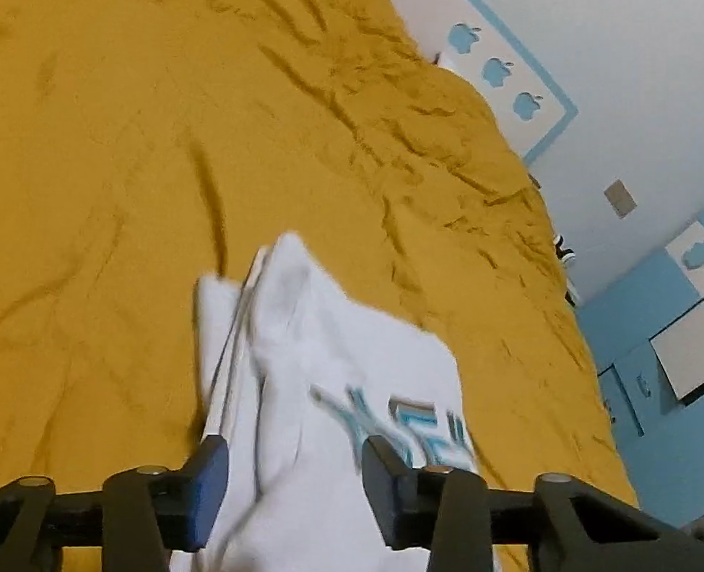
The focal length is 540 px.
Query: Depth estimate for the surface at [505, 232], please.
[A] 2274 millimeters [B] 1272 millimeters [C] 711 millimeters
Result: [B]
Query: Where along the depth axis is the surface at [423, 111], counting from the camera?
[A] 1330 millimeters [B] 1873 millimeters [C] 2638 millimeters
Result: [A]
Query: What's the as-the-crow-flies distance from the surface at [369, 180] to the surface at [423, 111]?
[A] 635 millimeters [B] 1095 millimeters
Result: [A]
Query: Now find how far the surface at [154, 300] is from the surface at [696, 419].
[A] 880 millimeters [B] 1886 millimeters
Result: [B]
Query: How much distance separates the camera from the surface at [16, 320]?
[A] 380 millimeters [B] 634 millimeters [C] 228 millimeters [D] 137 millimeters
Result: [C]
